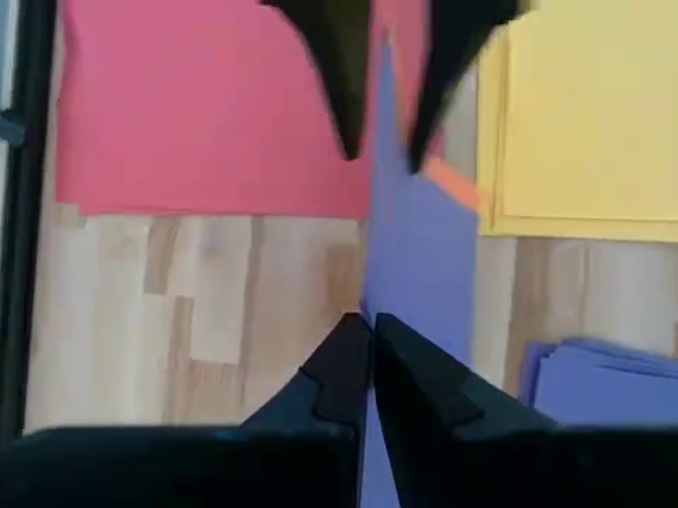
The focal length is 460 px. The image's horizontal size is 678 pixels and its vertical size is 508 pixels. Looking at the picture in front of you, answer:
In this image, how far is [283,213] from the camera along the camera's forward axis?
385 millimetres

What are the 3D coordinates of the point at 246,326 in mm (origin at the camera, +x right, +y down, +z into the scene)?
(-79, 62, 387)

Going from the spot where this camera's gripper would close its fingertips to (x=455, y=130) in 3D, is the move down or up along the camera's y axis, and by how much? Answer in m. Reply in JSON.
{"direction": "up", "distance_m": 0.122}

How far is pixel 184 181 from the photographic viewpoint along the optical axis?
387 mm

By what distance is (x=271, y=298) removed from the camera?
38.6 centimetres

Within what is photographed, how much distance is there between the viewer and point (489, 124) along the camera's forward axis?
377 mm

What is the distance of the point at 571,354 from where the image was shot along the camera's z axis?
14.74 inches

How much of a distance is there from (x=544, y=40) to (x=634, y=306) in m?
0.230

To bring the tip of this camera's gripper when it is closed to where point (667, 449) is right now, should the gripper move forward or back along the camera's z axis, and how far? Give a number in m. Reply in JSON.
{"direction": "back", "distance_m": 0.074}

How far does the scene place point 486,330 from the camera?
1.246 ft

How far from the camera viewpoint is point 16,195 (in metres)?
0.376

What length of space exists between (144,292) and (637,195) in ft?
1.367

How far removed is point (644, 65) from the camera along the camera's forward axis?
0.371 meters

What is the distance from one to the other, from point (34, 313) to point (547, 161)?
17.81 inches

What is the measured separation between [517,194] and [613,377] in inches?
6.70

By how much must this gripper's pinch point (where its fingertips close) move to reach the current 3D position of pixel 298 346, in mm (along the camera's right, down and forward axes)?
(-42, 58, 276)

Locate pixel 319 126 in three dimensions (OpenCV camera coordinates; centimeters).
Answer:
(-1.6, -10.7, 38.4)

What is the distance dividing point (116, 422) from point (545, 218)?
0.401m

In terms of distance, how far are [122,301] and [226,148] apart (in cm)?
15.9

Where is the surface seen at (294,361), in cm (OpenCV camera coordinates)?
(-3.8, 9.1, 38.5)

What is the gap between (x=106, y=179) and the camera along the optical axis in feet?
1.274

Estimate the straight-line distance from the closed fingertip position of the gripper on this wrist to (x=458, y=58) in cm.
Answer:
11.2
